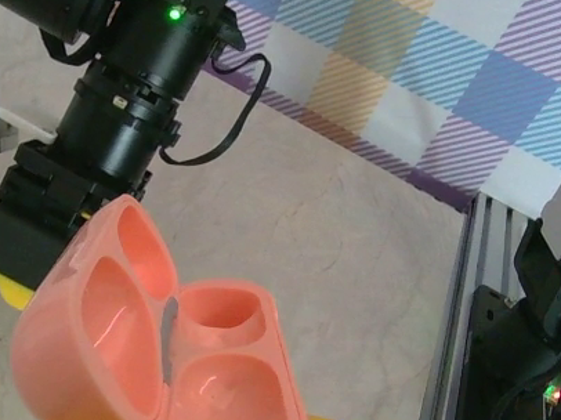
1. What distance is pixel (36, 62) from the camera at? Tell me briefly.
Pixel (36, 62) sits 59.1 cm from the camera.
2. In this image, is pixel (72, 209) over 35 cm away from the camera? Reply YES or NO.
NO
3. In this picture, how far from the camera is pixel (353, 39)? Answer in a sentence.
From the look of it, pixel (353, 39) is 72.7 cm from the camera.
4. What distance is there between pixel (72, 209) and pixel (290, 326)? Answer in a sentence.
The segment joining pixel (72, 209) and pixel (290, 326) has a length of 22.3 cm.
5. Is it pixel (140, 263) or pixel (26, 165) that's closer to the camera? Answer in a sentence.
Between pixel (140, 263) and pixel (26, 165), the one closer to the camera is pixel (140, 263).
6. Can you tell if pixel (290, 326) is closer to the camera than pixel (249, 68)? Reply YES or NO.
YES
7. Determine the distance from pixel (26, 165) to pixel (353, 39). Tell me briefly.
distance from pixel (26, 165) to pixel (353, 39) is roughly 54.7 cm
